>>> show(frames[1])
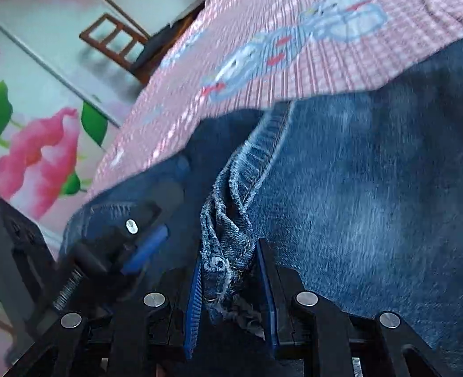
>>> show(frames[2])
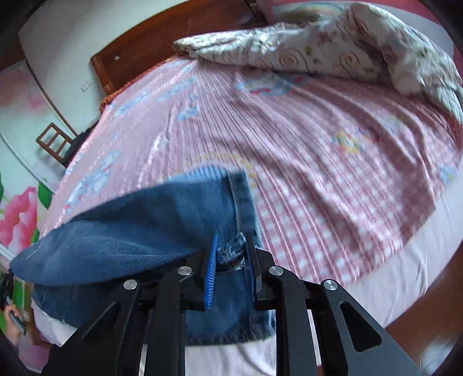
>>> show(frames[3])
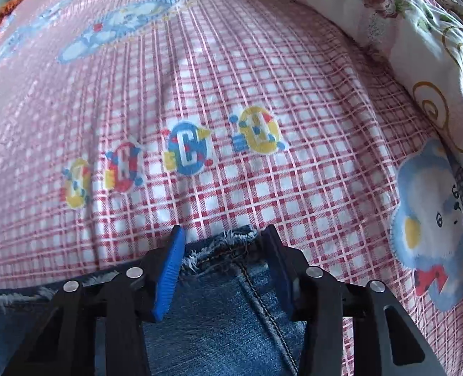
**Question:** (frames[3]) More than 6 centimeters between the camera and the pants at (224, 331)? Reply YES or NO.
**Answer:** YES

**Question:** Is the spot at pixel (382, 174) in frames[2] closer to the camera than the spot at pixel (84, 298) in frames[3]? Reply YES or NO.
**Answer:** NO

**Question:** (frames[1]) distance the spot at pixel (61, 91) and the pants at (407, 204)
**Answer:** approx. 171.0 centimeters

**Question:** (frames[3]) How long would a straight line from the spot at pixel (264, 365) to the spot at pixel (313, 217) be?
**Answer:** approx. 9.5 centimeters

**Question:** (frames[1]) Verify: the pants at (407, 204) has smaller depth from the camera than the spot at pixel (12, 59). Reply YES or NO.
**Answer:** YES

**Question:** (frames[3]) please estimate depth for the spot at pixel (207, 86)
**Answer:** approx. 15.9 centimeters

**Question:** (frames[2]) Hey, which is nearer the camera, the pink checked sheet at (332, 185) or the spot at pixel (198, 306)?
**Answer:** the spot at pixel (198, 306)

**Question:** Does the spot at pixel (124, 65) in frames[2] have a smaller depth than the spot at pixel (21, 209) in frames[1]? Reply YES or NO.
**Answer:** NO

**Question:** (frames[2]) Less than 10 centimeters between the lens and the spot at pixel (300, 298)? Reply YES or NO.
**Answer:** YES

